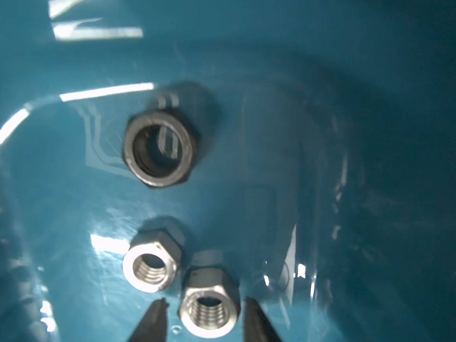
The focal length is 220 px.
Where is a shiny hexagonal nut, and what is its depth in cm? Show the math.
Pixel: (206, 285)
Endpoints: (182, 296), (240, 309)
Size in the image = √((240 - 182)² + (309 - 296)²) = 59 px
Physical size ≈ 2.4 cm
Distance = focal length · physical size / size in the image = 220 · 2.4 / 59 = 8.9 cm
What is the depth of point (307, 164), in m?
0.081
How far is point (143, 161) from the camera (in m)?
0.075
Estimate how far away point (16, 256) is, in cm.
9.9
